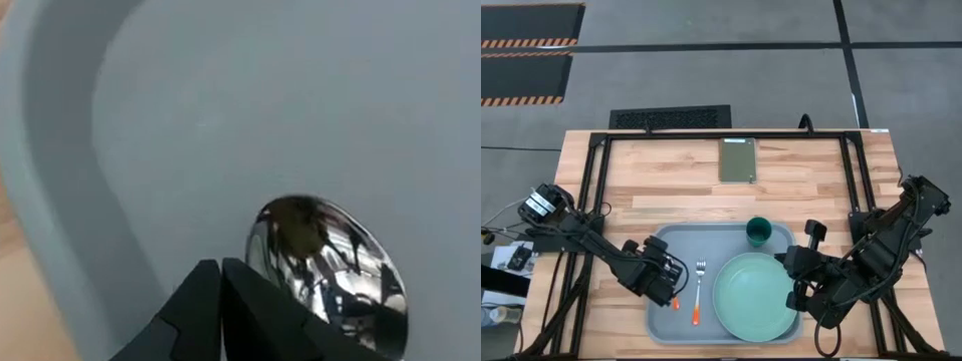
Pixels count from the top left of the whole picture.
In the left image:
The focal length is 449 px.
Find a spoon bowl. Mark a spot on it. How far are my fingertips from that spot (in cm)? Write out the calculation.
Where the fingertips would meet: at (218, 279), depth ≈ 11.0 cm
Spoon bowl: at (326, 277), depth ≈ 10.8 cm
Forward = object depth - fingertip depth = 10.8 - 11.0 = -0.2 cm
Right of the fingertips ≈ 2.6 cm
Down from the fingertips ≈ -0.1 cm
Total distance = sqrt(forward^2 + right^2 + down^2) = sqrt((-0.2)^2 + 2.6^2 + (-0.1)^2) = 2.6 cm
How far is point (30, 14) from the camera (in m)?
0.117
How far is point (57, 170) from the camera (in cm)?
11.8
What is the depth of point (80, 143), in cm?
12.6
